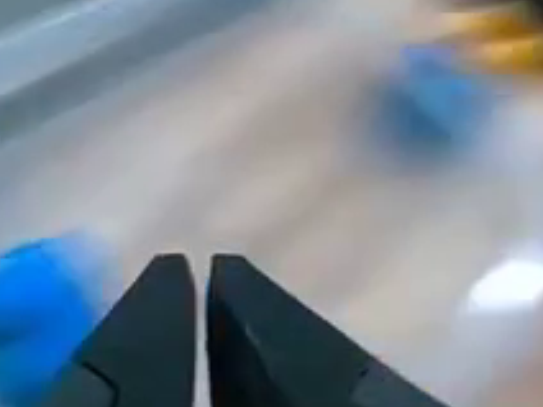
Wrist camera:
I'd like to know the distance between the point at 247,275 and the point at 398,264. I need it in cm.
Approx. 40.8 cm.

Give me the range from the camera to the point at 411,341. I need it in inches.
Approx. 18.6 in.

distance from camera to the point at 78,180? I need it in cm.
Approx. 44.6 cm.

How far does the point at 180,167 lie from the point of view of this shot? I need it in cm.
Approx. 48.0 cm.

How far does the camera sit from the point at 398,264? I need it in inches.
Approx. 19.7 in.

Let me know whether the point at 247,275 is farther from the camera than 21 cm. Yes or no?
No.

